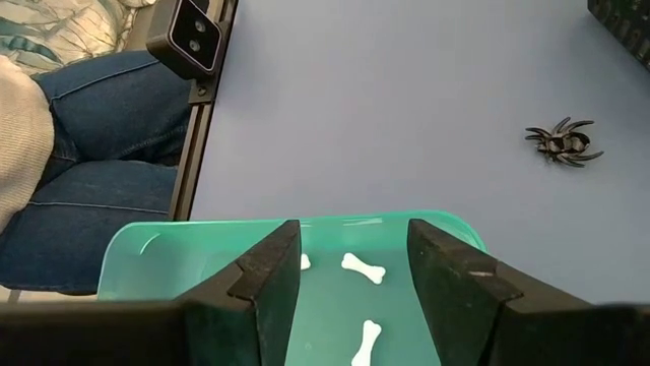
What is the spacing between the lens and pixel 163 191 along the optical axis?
39.6 centimetres

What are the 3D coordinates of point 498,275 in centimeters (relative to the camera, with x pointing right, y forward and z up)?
(3.6, 6.8, -1.9)

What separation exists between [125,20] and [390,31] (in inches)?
94.09

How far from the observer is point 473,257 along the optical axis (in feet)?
0.25

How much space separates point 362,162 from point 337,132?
0.094ft

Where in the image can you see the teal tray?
[153,247]

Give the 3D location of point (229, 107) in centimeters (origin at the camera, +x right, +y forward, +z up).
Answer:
(-7.7, 27.2, 6.2)

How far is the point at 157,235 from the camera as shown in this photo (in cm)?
19.4

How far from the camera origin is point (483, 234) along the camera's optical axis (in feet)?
0.58

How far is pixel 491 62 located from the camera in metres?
0.20

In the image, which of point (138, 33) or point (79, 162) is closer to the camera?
point (79, 162)

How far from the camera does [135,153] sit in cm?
45.8

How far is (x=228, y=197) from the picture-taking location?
245 millimetres

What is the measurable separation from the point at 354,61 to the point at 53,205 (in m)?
0.39

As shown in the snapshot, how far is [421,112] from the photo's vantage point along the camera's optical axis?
210 mm

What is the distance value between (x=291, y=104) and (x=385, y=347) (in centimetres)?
17.3

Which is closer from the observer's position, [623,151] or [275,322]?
[275,322]

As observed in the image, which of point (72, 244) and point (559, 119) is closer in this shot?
point (559, 119)
